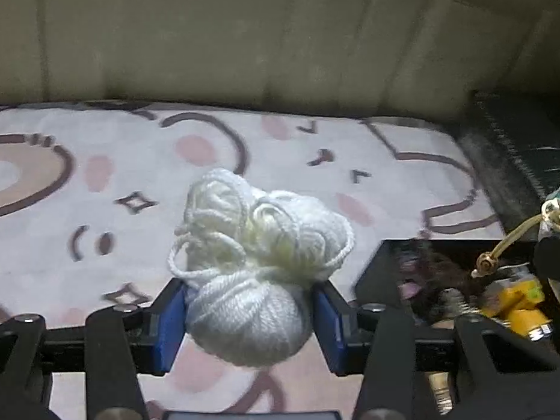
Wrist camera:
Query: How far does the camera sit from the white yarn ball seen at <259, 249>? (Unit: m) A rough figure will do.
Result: 0.14 meters.
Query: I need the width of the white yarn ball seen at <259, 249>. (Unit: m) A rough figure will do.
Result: 0.05 meters.
